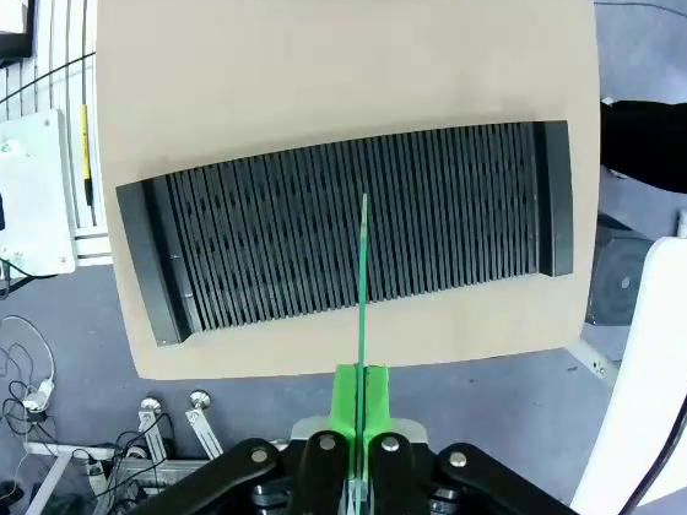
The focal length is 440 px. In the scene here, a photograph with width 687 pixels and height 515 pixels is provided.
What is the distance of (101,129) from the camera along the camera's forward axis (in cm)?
42.3

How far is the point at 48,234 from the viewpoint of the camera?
55.4cm

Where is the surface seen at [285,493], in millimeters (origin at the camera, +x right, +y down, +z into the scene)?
(-15, 59, 98)

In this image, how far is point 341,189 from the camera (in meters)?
0.45

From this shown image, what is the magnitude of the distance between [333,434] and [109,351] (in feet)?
5.29

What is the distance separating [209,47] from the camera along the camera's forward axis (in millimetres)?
416

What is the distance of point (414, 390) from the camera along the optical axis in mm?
1608

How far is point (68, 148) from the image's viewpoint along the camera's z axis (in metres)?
0.55

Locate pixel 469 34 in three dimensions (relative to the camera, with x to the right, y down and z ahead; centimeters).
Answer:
(13.9, -25.1, 43.6)

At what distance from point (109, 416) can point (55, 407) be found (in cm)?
26.1

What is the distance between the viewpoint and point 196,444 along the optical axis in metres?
1.57

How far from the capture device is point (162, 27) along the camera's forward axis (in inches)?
15.89

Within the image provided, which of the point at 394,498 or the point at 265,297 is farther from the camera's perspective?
the point at 265,297

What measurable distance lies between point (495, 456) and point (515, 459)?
129 mm

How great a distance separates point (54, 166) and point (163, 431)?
129.9 centimetres

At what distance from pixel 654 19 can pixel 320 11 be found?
5.500 feet

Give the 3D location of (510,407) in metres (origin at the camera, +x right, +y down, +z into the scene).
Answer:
(0.706, 0.631, 1.686)

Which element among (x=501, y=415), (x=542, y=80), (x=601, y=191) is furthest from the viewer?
(x=501, y=415)

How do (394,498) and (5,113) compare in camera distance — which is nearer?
(394,498)

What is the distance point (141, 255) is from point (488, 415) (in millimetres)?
1637

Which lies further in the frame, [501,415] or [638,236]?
[501,415]

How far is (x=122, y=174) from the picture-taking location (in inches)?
17.35

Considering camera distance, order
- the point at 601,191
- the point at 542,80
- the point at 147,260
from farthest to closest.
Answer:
the point at 601,191, the point at 542,80, the point at 147,260
